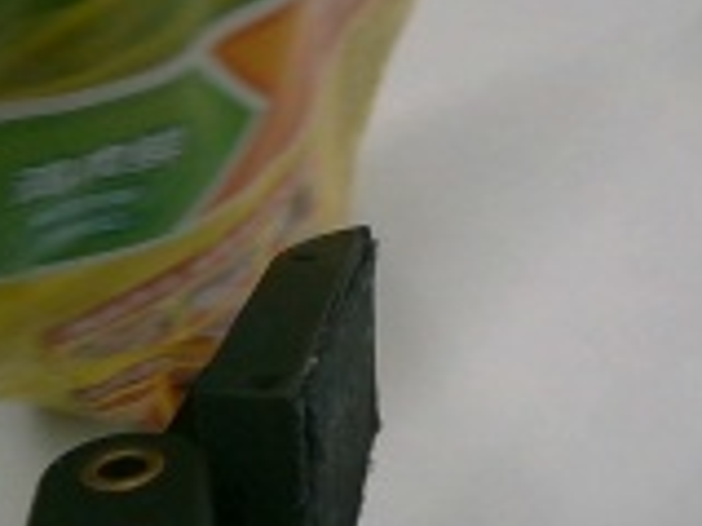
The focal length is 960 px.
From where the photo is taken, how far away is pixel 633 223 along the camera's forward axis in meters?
0.269

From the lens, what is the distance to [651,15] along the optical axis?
31.1 centimetres

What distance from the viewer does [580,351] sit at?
0.803ft

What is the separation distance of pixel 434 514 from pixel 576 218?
0.096 m

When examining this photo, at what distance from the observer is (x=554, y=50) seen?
293mm

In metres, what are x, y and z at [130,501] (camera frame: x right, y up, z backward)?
(-0.015, -0.017, -0.070)

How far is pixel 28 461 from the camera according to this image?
0.203 metres

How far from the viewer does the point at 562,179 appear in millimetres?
270

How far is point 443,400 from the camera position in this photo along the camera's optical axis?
230 millimetres

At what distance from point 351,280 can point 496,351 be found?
149 mm

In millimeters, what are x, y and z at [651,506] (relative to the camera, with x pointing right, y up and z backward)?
(75, -60, -228)

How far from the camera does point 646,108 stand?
0.291 meters

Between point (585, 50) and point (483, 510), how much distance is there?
0.501 ft

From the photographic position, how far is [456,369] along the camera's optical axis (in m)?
0.235

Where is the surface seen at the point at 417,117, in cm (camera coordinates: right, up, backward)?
(1.9, 4.1, -26.9)

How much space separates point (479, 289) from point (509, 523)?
6.1cm
